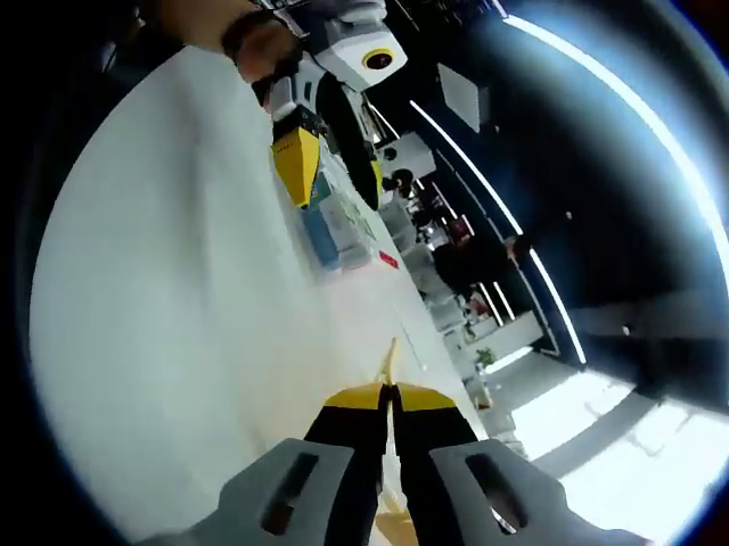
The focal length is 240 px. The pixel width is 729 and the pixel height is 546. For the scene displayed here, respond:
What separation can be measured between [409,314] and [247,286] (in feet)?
1.793

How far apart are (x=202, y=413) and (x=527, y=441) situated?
12.140 ft

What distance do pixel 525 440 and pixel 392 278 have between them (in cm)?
337.5

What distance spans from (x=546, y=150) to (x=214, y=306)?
325.4 centimetres

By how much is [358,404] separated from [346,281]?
0.286 metres

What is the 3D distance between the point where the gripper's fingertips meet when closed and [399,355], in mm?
294

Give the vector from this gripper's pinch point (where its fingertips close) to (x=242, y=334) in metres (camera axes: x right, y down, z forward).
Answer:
(-0.108, -0.017, 0.008)

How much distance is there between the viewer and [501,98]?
7.224 ft

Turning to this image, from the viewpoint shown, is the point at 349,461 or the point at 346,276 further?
the point at 346,276

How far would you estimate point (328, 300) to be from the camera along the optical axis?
279mm

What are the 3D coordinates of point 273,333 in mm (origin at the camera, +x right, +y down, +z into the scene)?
(-88, 43, 166)

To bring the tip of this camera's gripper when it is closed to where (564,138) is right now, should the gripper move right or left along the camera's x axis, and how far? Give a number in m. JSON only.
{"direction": "right", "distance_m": 1.879}

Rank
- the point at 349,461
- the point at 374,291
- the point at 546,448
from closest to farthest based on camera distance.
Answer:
the point at 349,461, the point at 374,291, the point at 546,448

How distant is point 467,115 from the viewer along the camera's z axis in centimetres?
282.6

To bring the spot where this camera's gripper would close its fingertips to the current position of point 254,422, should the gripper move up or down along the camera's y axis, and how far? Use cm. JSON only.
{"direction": "down", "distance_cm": 3.0}

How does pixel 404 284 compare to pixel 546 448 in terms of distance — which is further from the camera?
pixel 546 448

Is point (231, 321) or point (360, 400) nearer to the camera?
point (360, 400)

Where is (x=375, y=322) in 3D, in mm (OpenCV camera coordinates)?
(-21, 74, 391)

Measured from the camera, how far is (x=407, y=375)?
394mm

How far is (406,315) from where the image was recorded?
63.0 cm

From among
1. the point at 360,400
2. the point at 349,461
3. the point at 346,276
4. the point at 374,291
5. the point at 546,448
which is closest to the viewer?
the point at 349,461

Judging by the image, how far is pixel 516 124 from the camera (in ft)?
7.632

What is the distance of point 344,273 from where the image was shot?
0.369 metres

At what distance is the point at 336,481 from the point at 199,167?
0.779ft

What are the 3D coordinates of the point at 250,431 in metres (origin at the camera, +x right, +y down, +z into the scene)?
(-0.079, 0.088, 0.099)

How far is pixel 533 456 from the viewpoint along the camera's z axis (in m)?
1.941

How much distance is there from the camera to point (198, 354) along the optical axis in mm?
96
